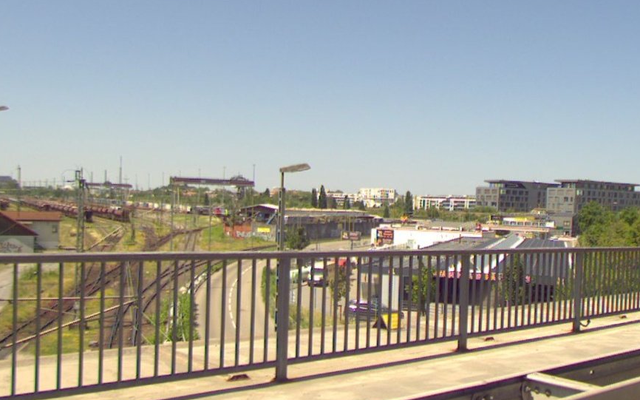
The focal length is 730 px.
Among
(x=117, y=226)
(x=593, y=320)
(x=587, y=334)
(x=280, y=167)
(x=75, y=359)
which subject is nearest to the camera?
(x=587, y=334)

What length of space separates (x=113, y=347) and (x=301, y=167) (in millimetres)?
32506

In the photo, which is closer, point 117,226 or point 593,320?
point 593,320

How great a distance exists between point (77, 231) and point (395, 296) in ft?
163

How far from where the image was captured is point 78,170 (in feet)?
174

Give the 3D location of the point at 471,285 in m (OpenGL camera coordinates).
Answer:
(1.53, -0.84, -7.36)

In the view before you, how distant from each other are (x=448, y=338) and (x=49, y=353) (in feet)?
135

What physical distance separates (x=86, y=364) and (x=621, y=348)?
38.2 metres

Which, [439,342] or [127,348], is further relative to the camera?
[127,348]

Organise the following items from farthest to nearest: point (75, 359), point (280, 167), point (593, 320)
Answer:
point (75, 359)
point (280, 167)
point (593, 320)

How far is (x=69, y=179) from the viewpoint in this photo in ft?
170

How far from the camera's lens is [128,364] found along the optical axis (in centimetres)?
4235

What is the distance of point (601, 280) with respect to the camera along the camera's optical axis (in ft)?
30.4

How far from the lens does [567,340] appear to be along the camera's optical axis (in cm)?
805

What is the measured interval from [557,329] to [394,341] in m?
2.48

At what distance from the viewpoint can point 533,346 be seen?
7557 millimetres

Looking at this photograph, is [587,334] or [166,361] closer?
[587,334]

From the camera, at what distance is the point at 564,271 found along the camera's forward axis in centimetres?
865

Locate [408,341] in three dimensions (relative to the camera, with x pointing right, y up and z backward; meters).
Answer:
(0.90, -1.38, -7.41)

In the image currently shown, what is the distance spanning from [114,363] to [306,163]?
28011 millimetres

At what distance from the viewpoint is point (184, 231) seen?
252 ft

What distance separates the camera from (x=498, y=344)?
7575 mm

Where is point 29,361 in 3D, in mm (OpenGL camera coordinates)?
(-16648, -8950, -41759)
